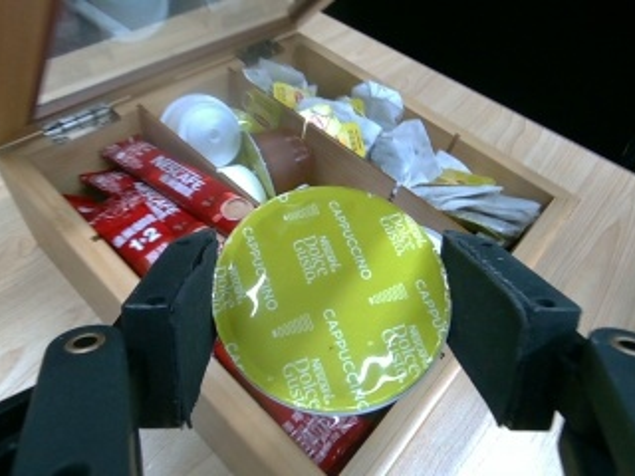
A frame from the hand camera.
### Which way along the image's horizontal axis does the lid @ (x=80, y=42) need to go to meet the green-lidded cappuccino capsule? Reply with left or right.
Right

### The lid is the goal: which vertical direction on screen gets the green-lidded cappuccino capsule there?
Up

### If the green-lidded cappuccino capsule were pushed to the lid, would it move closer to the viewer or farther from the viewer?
Farther

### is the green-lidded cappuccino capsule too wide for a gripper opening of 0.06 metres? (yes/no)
No

